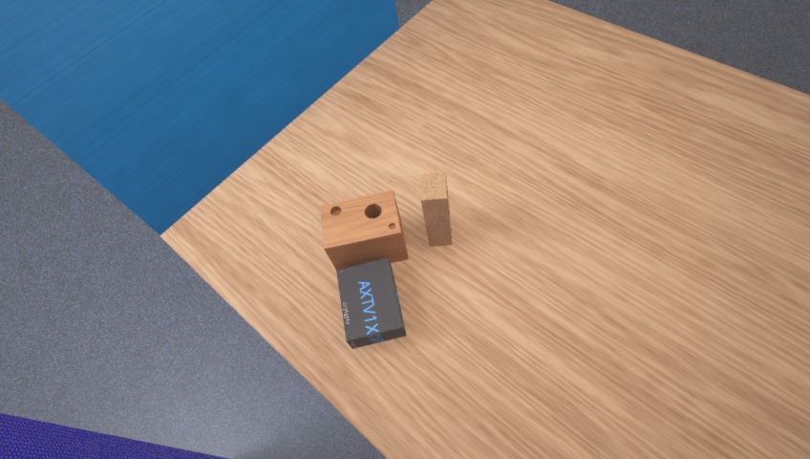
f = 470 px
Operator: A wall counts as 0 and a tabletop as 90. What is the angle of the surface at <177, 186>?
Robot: About 0 degrees
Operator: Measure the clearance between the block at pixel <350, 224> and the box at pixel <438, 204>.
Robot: About 31 mm
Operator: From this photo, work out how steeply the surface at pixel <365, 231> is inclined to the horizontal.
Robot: About 0 degrees
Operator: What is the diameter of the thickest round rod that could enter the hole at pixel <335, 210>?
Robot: About 14 mm
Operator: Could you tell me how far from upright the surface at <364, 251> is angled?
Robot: About 0 degrees
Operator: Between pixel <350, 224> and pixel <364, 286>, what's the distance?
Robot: About 80 mm
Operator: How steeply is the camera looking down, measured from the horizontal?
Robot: About 59 degrees
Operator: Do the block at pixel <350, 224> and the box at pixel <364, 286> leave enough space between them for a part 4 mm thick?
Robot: Yes
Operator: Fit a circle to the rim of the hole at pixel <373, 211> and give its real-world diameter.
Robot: About 22 mm
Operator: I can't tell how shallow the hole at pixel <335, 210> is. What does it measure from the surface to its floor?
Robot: About 10 mm
